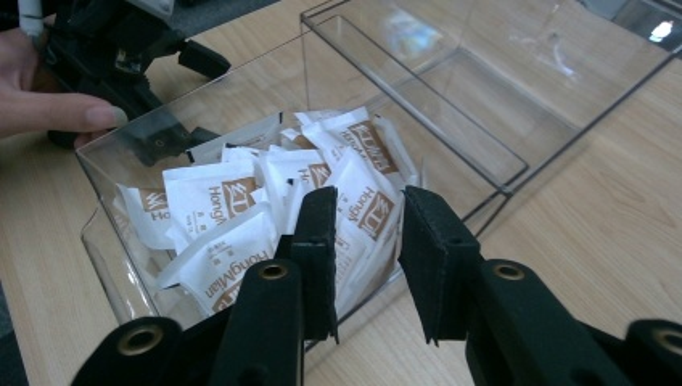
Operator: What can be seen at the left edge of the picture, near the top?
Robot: It is part of a person's hand, next to a black mechanical device.
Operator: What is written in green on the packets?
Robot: The writing is brown, not green.
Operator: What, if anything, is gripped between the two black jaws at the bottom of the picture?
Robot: Nothing; the jaws are open.
Operator: What's the z-distance of the box at [451, 89] from the camera? I need it in millimetres. A rough figure will do. Just the number.
Robot: 329
Operator: Work out how far the surface at [513, 103] is from the camera's viewpoint. I need it in millimetres. A rough figure will do. Just the number.
Robot: 322
